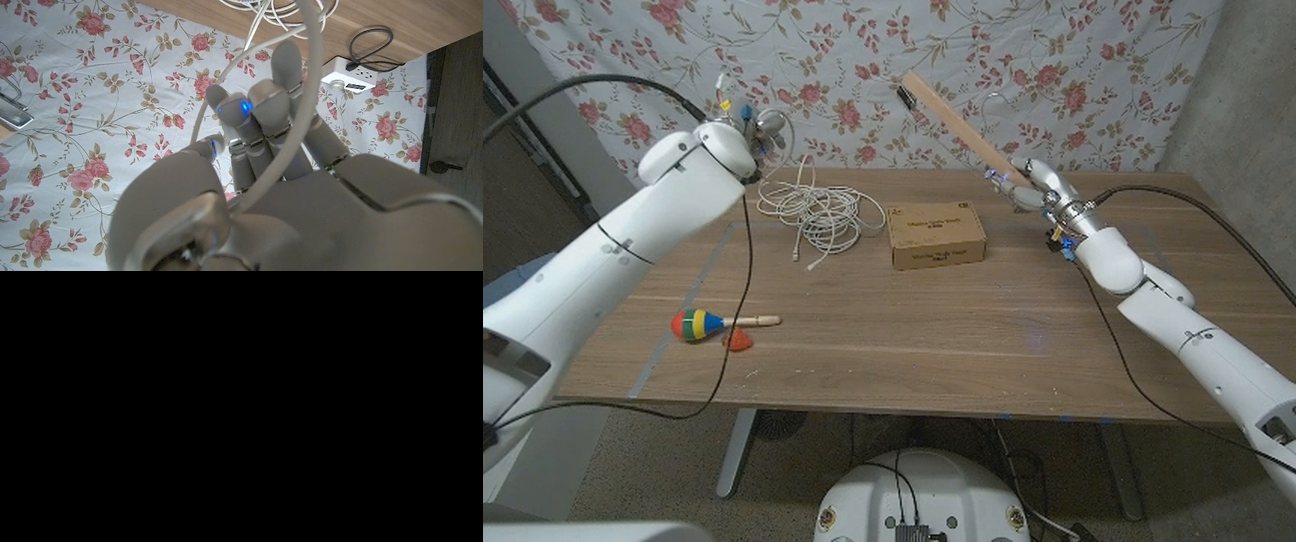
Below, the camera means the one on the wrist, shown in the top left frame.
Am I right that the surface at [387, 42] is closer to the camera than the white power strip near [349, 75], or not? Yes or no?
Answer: yes
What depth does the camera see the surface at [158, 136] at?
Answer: about 46.1cm
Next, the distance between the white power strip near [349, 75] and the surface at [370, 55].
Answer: about 6.0cm
